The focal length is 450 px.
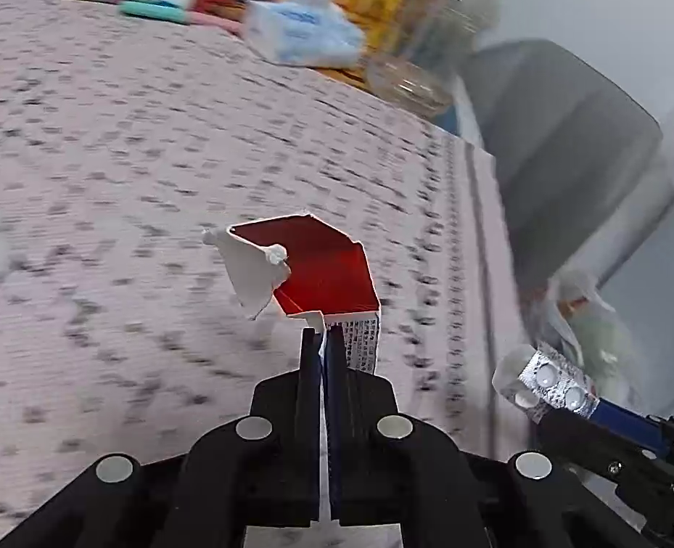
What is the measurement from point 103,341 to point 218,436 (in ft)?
0.47

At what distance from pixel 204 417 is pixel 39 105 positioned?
27.2 centimetres

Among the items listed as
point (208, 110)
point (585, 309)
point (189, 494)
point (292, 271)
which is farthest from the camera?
point (585, 309)

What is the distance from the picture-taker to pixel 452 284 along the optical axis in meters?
0.33

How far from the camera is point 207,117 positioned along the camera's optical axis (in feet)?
1.14

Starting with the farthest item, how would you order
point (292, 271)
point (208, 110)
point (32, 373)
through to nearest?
point (208, 110) > point (32, 373) > point (292, 271)

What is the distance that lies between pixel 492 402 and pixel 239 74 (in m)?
0.39

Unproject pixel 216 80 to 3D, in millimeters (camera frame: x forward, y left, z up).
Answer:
(396, 118, 188)

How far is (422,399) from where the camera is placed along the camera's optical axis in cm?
24.6

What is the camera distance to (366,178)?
14.82 inches

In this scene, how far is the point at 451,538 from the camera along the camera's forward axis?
2.20 inches

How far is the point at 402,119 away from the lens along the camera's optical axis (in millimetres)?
498

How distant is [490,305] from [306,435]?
27.6cm

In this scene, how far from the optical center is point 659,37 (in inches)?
28.41

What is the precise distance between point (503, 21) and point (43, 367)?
997 millimetres

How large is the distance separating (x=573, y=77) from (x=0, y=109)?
0.91 meters

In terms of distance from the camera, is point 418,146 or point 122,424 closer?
point 122,424

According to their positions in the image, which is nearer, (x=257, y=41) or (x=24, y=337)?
(x=24, y=337)

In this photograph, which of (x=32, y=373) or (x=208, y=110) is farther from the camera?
(x=208, y=110)

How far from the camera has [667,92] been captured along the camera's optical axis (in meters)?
0.80

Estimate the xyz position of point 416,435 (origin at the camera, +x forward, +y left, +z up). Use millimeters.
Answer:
(81, -15, -31)

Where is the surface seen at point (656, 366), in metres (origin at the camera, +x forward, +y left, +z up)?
(0.881, -0.787, -0.248)

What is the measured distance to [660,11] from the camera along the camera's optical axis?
0.68 meters
